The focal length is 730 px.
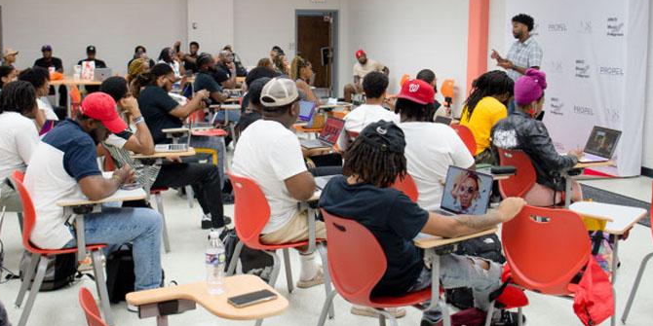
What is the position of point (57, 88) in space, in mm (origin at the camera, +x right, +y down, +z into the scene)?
(-4870, -1360, 13132)

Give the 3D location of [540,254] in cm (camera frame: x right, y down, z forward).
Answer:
(98, 42, 335)

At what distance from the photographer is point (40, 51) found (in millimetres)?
14940

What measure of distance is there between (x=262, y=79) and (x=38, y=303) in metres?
2.84

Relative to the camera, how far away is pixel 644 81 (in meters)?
8.39

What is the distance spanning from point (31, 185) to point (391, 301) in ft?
6.67

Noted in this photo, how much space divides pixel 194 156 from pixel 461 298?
3129mm

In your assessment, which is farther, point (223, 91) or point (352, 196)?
point (223, 91)

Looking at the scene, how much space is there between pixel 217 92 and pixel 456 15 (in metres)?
5.49

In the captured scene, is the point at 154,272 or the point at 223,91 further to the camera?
the point at 223,91

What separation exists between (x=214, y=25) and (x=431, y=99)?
1226 centimetres

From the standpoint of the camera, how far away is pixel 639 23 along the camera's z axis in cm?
822

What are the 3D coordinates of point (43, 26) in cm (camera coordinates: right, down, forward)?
(-580, -280, 1486)

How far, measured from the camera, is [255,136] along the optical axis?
4.09 meters

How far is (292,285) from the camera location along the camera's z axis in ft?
15.1

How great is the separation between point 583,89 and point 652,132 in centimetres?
99

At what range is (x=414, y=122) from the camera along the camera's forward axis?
4.16 m

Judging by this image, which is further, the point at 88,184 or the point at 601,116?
the point at 601,116

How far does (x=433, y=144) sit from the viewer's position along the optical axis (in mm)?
4001

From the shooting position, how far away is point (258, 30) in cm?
1634

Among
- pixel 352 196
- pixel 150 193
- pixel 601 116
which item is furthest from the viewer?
pixel 601 116

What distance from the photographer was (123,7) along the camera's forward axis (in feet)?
50.5

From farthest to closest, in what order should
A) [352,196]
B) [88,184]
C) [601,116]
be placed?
[601,116] > [88,184] > [352,196]
